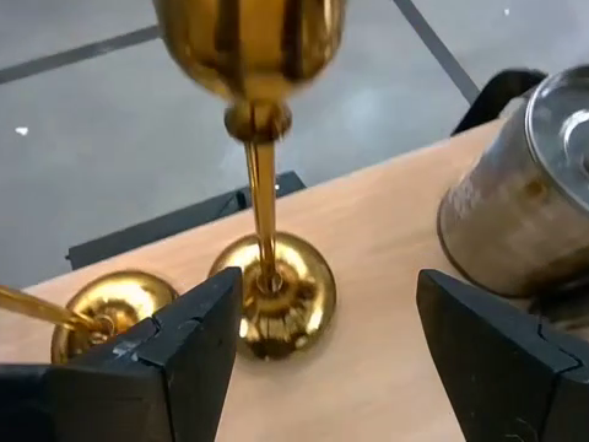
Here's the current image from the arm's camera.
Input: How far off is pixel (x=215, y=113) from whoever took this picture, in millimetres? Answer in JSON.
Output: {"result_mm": 1526}
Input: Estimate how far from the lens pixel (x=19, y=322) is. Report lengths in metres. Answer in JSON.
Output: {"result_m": 0.195}
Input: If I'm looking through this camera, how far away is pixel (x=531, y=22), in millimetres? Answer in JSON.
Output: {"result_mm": 1741}
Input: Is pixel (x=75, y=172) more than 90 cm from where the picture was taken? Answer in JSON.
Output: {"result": true}
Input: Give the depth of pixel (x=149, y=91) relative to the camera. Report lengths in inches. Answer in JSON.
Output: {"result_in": 61.5}
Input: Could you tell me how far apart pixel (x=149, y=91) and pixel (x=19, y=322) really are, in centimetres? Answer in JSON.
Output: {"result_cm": 153.8}
